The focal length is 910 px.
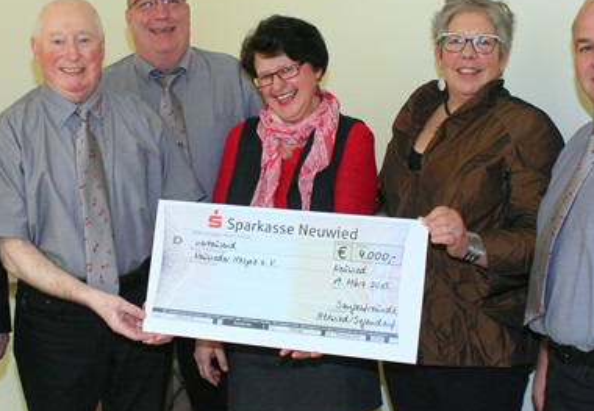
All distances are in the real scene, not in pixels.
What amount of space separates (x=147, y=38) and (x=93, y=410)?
128 centimetres

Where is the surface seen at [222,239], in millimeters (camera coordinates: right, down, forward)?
(-194, 90, 2377)

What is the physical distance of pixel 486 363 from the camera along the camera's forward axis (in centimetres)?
244

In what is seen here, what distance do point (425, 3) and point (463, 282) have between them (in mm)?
1175

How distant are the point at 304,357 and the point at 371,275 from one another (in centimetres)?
29

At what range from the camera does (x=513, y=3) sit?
2927mm

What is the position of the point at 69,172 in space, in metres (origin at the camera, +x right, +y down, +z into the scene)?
(-0.64, -0.09, 2.53)

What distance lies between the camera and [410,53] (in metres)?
3.31

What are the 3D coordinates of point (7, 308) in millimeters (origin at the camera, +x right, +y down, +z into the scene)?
(-881, 314, 2735)

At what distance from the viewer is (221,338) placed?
236 cm

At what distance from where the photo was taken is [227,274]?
2372mm

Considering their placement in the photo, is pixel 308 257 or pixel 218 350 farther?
pixel 218 350

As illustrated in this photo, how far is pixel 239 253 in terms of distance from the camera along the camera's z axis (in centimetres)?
237

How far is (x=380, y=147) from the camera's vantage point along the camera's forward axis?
3520 mm

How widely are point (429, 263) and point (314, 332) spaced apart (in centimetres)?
42

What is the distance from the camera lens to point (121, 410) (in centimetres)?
268

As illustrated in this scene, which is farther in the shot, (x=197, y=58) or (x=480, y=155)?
(x=197, y=58)

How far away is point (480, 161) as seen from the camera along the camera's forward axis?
96.6 inches

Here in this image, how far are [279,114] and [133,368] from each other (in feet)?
2.80

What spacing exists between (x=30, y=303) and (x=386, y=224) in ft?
3.42
